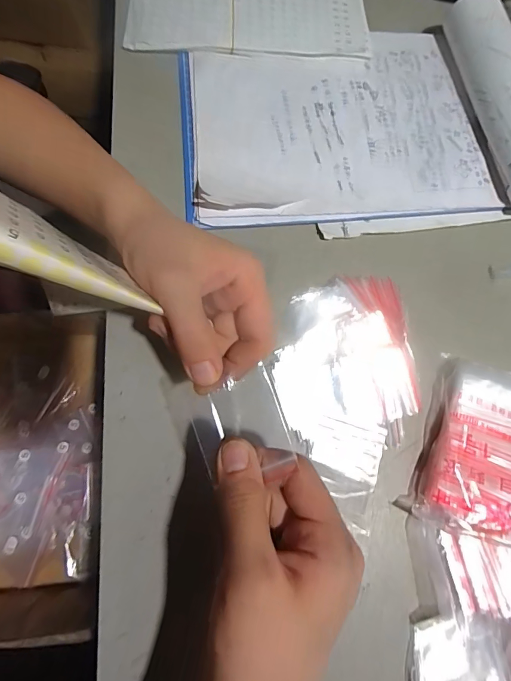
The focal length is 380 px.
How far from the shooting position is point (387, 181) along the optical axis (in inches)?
12.92

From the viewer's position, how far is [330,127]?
0.343m

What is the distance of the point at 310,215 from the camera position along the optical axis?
1.042 feet

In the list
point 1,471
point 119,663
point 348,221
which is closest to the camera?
point 119,663

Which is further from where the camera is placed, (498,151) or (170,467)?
(498,151)

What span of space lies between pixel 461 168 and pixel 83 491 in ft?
1.530

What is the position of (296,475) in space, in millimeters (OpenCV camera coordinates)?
(22, 71, 209)

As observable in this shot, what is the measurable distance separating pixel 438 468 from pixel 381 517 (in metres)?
0.052

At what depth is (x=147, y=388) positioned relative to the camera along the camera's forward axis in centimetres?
28.8

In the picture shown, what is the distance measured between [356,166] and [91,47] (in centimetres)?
84.6

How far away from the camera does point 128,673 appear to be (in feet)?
0.817

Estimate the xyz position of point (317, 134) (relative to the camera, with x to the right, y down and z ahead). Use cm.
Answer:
(5.9, -19.4, 34.1)

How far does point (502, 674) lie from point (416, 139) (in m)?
0.404

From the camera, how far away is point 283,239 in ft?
1.059

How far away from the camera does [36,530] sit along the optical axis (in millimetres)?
367

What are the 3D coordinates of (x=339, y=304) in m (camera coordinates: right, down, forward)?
(0.067, -0.030, 0.299)

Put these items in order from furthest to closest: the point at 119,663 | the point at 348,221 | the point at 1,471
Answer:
the point at 1,471, the point at 348,221, the point at 119,663

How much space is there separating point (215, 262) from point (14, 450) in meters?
0.307

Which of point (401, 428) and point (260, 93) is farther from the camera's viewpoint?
point (260, 93)

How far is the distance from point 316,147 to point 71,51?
2.745 ft

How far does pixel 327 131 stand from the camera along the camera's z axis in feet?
1.121

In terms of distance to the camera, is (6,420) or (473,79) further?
(6,420)

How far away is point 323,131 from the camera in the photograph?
1.122 ft
